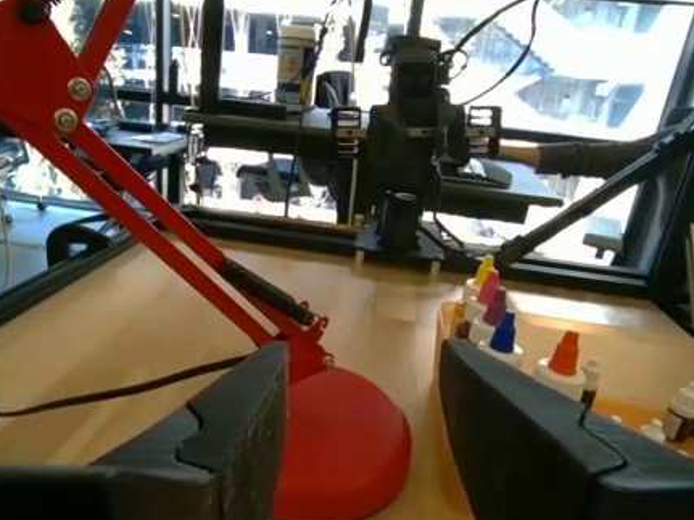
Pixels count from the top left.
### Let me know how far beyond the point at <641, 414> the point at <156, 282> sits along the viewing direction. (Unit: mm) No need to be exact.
104 millimeters behind.

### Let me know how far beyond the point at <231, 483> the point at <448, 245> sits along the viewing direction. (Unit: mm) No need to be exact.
713 millimeters behind.

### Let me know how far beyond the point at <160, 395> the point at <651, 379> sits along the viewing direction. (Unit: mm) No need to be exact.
102 millimeters behind.

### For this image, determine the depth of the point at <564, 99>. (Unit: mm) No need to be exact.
1810 millimeters or so.

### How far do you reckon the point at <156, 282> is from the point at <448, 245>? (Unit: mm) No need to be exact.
418 millimeters or so.

